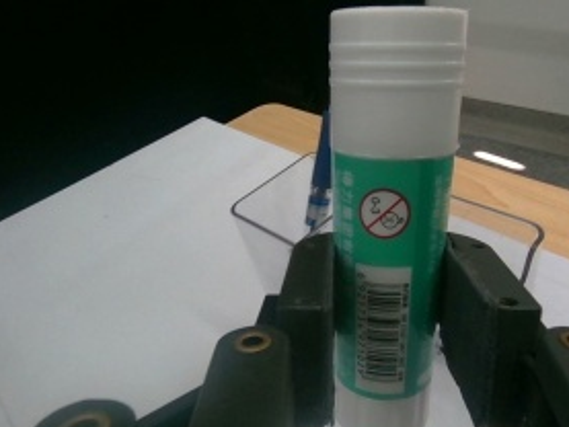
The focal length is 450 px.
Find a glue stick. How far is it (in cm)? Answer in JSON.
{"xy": [399, 46], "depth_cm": 7.3}
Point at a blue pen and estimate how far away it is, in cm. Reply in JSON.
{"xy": [321, 185], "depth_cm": 23.0}
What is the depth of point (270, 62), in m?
1.37
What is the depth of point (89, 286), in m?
0.34
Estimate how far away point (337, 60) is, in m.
0.08
